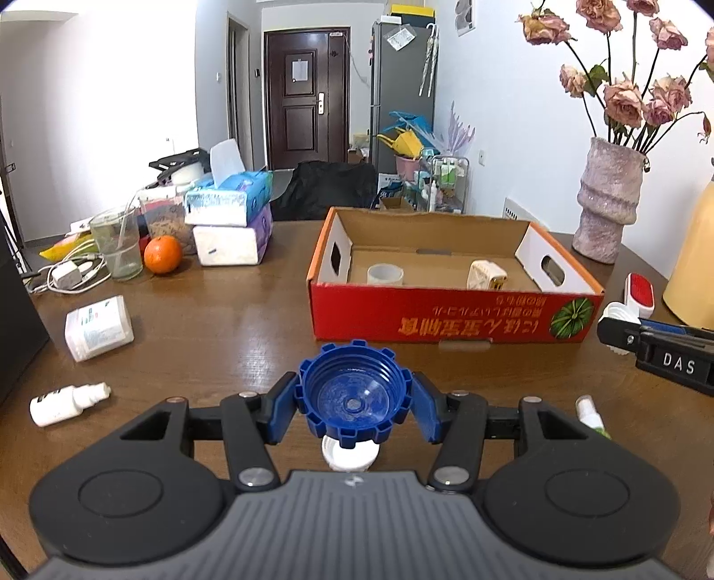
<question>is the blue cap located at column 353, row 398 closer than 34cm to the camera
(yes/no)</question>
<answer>Yes</answer>
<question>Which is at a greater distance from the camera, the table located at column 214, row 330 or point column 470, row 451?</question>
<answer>The table located at column 214, row 330</answer>
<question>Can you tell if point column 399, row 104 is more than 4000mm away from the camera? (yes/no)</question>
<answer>No</answer>
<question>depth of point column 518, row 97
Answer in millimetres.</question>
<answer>1213mm</answer>
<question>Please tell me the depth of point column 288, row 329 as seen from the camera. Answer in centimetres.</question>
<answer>35.9cm</answer>
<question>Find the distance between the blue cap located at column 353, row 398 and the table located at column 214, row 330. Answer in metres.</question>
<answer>0.260m</answer>
